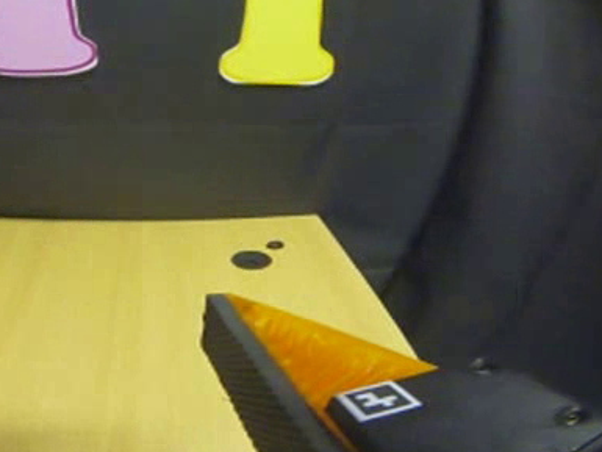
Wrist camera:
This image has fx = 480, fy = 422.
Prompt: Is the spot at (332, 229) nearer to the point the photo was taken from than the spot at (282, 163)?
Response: No

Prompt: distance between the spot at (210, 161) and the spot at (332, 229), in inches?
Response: 11.3

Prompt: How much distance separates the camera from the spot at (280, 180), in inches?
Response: 29.3

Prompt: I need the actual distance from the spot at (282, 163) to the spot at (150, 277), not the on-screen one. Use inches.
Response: 10.9

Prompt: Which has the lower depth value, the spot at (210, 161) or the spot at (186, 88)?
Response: spot at (186, 88)

